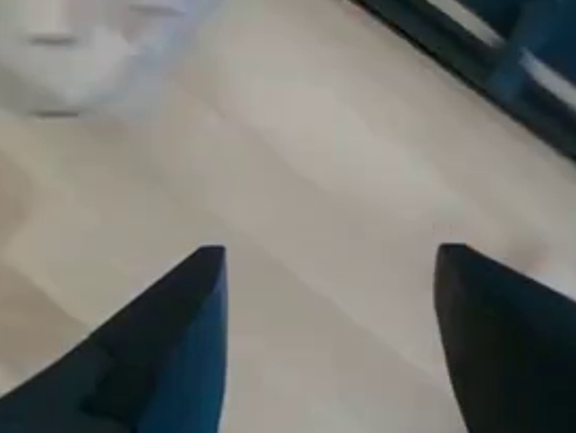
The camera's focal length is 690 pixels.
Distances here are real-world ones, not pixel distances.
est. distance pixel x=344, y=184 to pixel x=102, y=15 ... 0.176 m
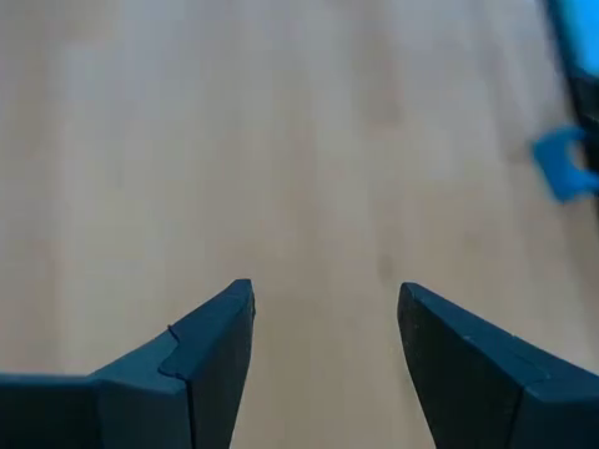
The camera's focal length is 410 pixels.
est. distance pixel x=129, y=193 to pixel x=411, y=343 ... 0.263 m
